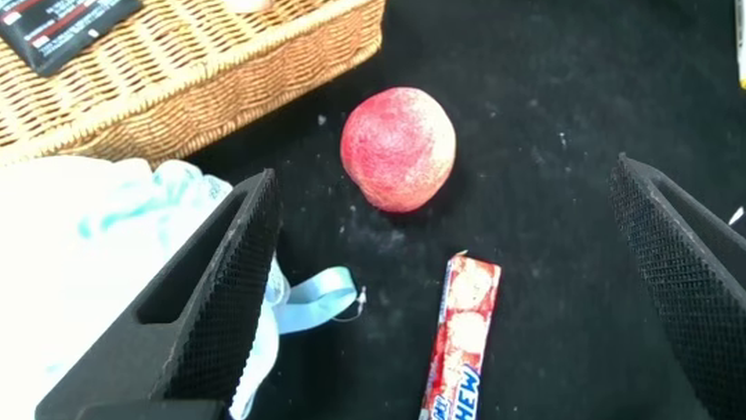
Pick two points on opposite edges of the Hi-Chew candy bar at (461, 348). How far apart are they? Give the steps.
Actual size ≈ 2.7 cm
Edge pixels: (433, 344), (482, 352)
Apparent size = √((482 - 433)² + (352 - 344)²) = 50 px
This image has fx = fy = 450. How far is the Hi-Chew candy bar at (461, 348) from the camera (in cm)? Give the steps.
Depth = focal length · actual size / apparent size = 450 · 2.7 / 50 = 24.3 cm
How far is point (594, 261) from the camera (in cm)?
30.2
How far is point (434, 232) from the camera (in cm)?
28.8
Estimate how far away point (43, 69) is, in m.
0.263
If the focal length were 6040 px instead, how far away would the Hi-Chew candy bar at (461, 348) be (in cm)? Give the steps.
Depth = focal length · actual size / apparent size = 6040 · 2.7 / 50 = 326.2 cm
